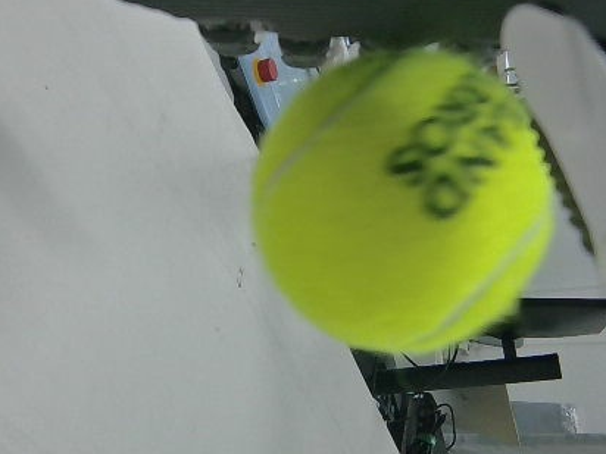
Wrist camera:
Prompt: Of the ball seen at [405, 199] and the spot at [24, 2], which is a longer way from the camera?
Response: The spot at [24, 2], I'd say.

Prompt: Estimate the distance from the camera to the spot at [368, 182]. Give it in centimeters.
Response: Maybe 16.6 cm.

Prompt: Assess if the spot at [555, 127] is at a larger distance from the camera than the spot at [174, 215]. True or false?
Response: False.

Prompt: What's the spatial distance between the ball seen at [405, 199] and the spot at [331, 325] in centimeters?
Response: Somewhere around 4.3 cm.

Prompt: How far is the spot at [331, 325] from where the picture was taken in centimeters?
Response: 18.5 cm or so.

